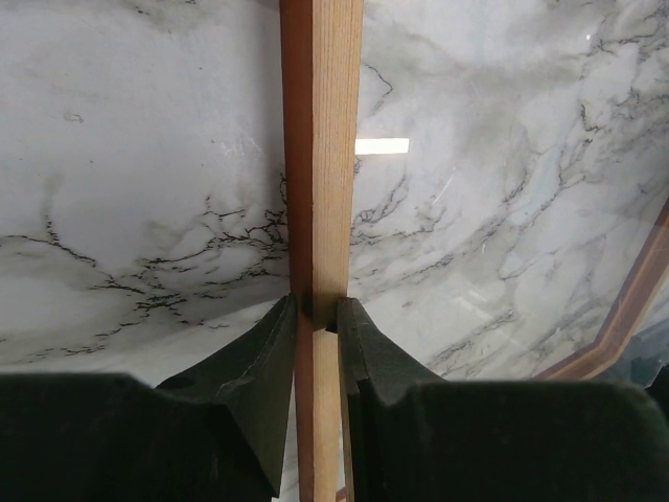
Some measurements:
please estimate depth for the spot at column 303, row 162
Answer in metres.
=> 0.121 m.
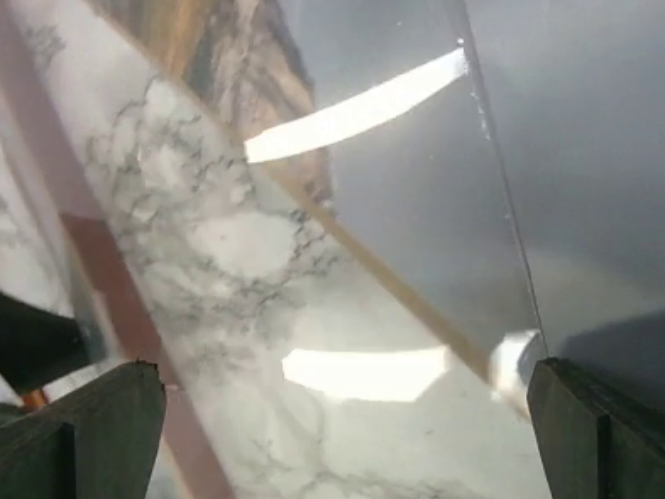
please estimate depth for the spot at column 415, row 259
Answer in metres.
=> 0.177 m.
